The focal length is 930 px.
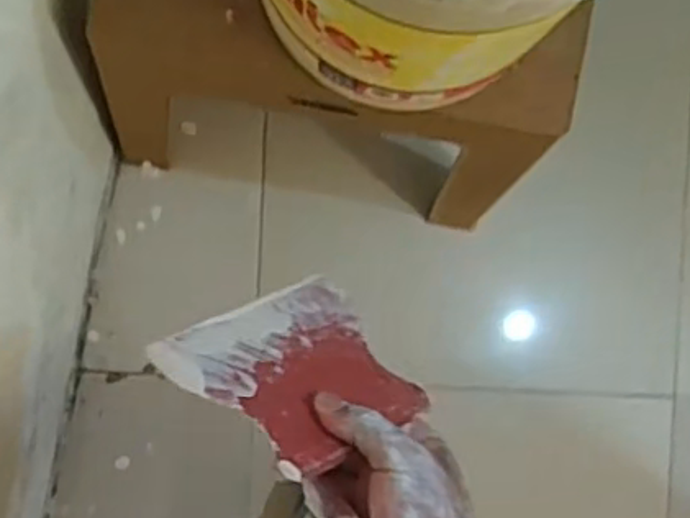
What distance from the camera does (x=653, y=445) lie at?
1.349 meters

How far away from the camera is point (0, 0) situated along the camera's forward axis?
71.5 centimetres

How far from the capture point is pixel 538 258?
5.384 ft

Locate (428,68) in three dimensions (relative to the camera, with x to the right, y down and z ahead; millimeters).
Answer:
(63, -143, 742)

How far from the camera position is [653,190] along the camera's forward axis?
142.7 centimetres

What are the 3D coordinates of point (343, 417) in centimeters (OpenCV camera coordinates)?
(-0.1, 7.7, 44.3)

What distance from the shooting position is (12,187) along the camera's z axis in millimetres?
836

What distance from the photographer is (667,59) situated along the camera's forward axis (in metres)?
1.426

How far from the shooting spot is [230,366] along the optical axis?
0.468 meters

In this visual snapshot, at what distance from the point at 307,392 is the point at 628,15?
1.191m

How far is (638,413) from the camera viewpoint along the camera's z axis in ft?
4.491

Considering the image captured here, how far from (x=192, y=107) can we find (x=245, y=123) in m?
0.076

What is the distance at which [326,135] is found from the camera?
1.323 m

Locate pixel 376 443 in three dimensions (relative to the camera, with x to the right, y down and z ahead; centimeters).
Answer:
(1.4, 8.7, 42.9)
